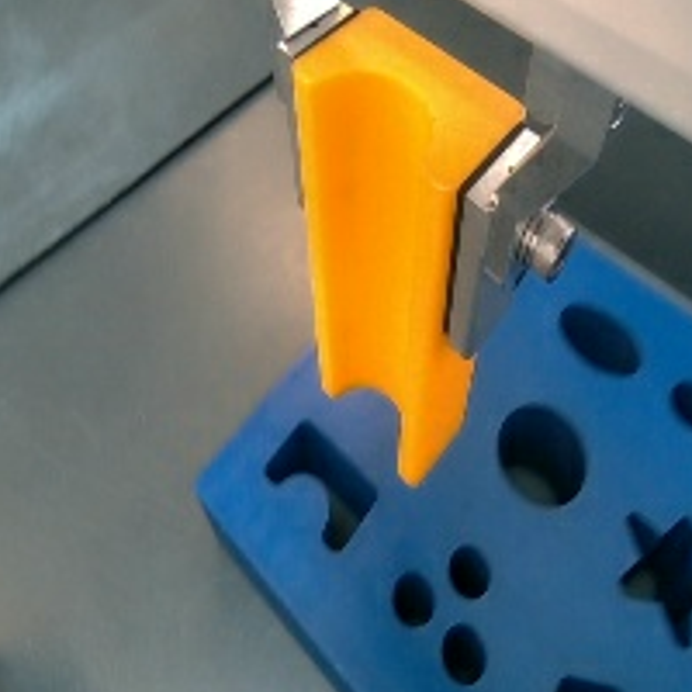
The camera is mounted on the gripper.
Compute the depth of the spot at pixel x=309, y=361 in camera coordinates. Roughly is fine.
Approx. 29 centimetres

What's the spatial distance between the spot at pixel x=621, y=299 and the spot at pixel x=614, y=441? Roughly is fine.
Approx. 7 centimetres

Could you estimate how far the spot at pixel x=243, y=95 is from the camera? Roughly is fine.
Approx. 49 centimetres

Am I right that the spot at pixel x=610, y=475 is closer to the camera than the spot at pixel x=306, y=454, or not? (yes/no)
Yes

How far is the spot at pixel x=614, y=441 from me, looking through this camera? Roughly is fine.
Approx. 26 centimetres

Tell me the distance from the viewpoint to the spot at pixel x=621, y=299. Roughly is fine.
Approx. 30 centimetres

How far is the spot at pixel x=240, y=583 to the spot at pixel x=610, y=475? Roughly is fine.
Approx. 19 centimetres

